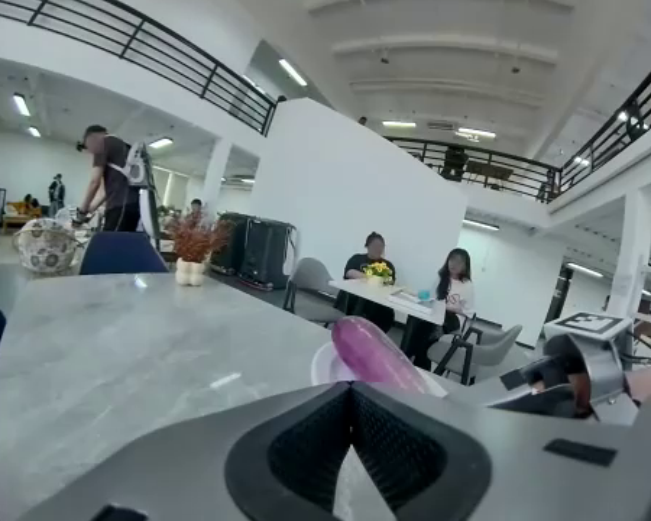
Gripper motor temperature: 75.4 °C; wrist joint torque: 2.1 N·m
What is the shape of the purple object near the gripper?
Elongated and rounded

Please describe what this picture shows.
A gripper is positioned at a pale marbled table holding a purple, eggplant-like object on a plate, while two people sit at a white table in the background and another person stands to the left in a large, white-walled interior.

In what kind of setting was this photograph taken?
A spacious indoor hall with an upper balcony

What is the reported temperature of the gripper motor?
75.4 °C

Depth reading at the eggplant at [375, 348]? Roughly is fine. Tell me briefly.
Along the camera's viewing axis, the eggplant at [375, 348] is 0.2m out.

